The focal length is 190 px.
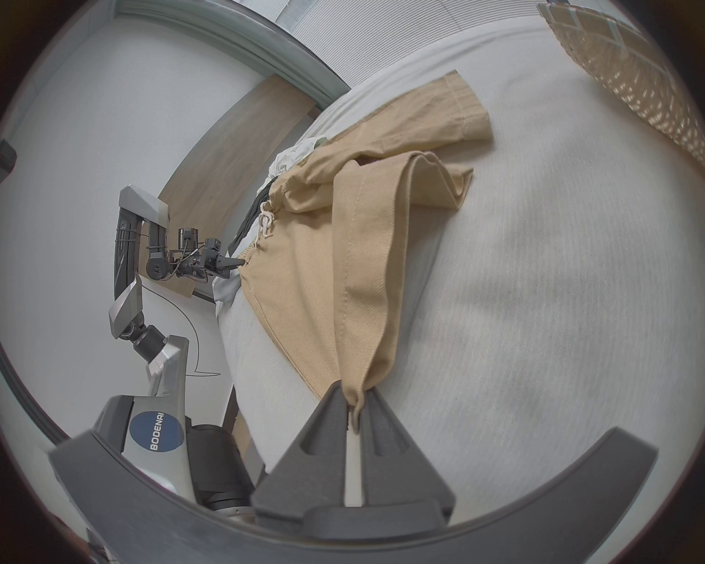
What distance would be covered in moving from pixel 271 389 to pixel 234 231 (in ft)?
3.292

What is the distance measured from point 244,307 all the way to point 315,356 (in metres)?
0.277

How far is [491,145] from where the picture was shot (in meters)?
0.100

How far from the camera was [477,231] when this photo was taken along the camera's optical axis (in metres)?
0.092

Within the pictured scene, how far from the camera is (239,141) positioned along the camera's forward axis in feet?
2.707

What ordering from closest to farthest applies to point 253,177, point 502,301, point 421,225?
point 502,301 < point 421,225 < point 253,177

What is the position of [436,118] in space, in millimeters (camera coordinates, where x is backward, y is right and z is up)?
(-149, 88, 171)

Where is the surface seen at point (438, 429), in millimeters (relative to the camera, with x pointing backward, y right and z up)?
(-67, 39, -65)

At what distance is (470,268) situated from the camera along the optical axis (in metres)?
0.088

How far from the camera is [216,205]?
82.1cm

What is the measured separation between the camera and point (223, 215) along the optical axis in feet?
2.786

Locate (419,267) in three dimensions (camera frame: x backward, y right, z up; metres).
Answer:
(-0.111, 0.041, 0.010)

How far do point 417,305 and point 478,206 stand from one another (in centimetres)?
7.0

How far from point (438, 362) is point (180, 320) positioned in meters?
1.251

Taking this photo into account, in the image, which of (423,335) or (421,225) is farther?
(421,225)

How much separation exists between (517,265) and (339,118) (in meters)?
0.709

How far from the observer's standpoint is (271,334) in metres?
0.196

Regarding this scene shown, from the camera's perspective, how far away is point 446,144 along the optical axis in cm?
12.0

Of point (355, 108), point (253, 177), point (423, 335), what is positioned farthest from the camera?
point (253, 177)

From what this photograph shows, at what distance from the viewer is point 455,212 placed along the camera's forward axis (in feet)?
0.348

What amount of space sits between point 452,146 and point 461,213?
0.075 m

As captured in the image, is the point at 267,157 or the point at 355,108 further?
the point at 267,157

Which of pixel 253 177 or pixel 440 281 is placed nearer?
pixel 440 281
